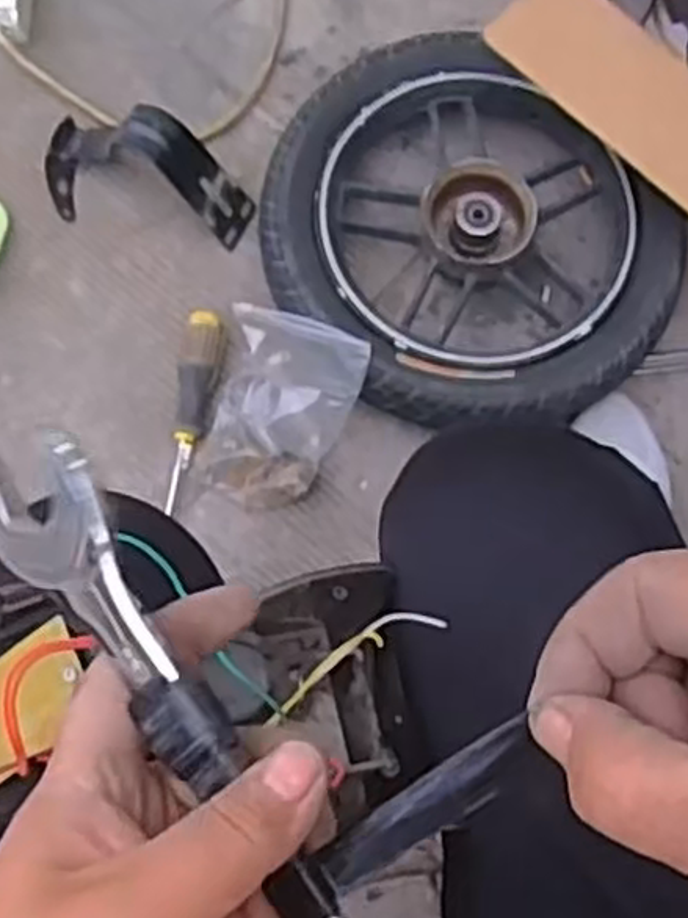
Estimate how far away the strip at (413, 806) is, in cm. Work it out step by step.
Edge pixels: (327, 878), (531, 738)
Physical size ~ 6.1 cm
Apparent size = sqrt((531 - 327)**2 + (878 - 738)**2) = 247 px
Focal length ~ 1070 px
Depth = focal length * physical size / apparent size = 1070 * 6.1 / 247 = 26.4 cm
